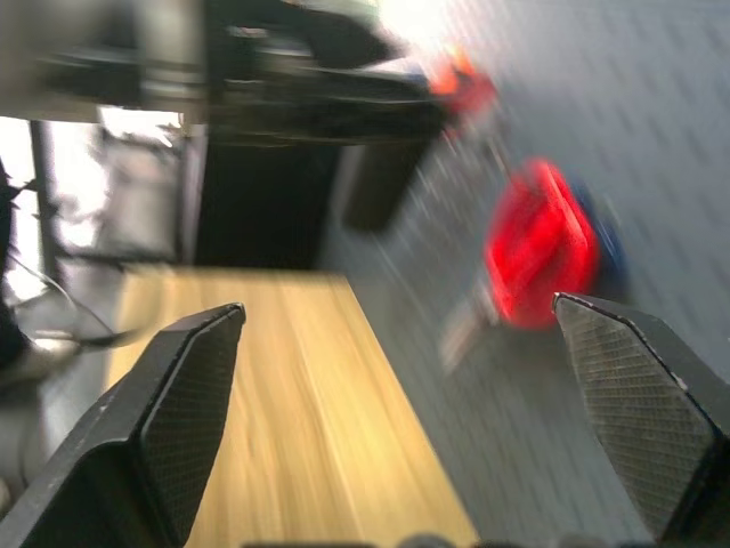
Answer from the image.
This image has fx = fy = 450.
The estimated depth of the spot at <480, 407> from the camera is 34.1 cm.
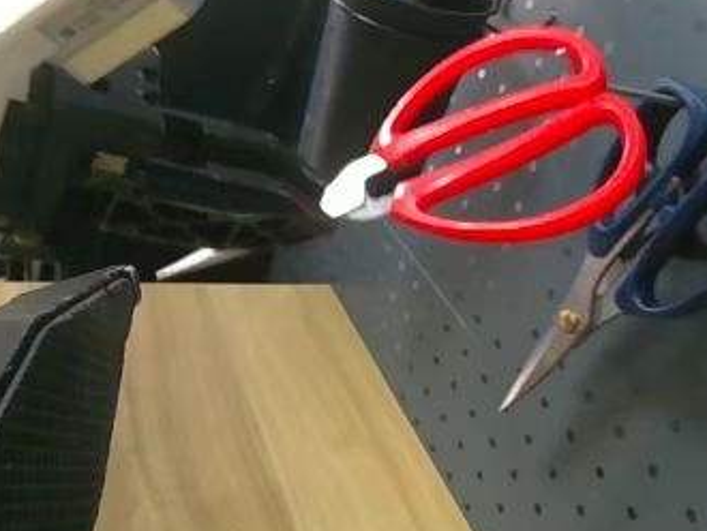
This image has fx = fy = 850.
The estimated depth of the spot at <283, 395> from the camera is 53.7 cm.
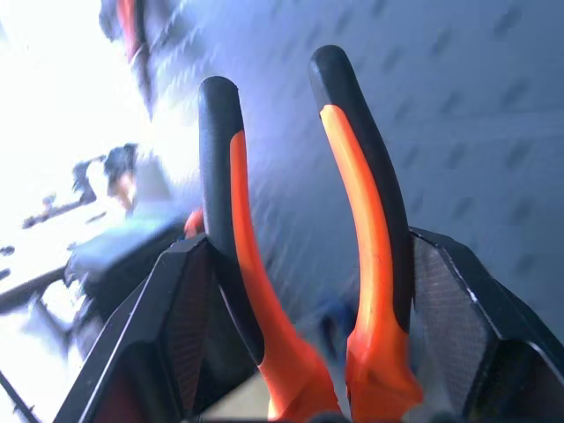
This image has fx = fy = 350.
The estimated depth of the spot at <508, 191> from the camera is 12.9 cm.
